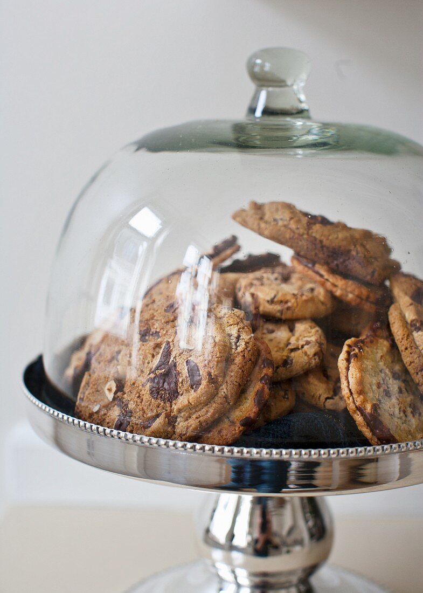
Prompt: Set the gripper width for the glass dome knob: how wide is it?
Response: 3.7 cm wide.

Prompt: What's the real length of the golden brown cookie at pixel 173,379, longest dimension?
Response: Around 8.8 cm long.

Prompt: Figure out whether the golden brown cookie at pixel 173,379 or the glass dome knob is nearer the camera.
Response: Closer: the golden brown cookie

Prompt: Distance, the golden brown cookie at pixel 173,379 to the glass dome knob at pixel 278,82?
Response: My estimate is 17.6 cm.

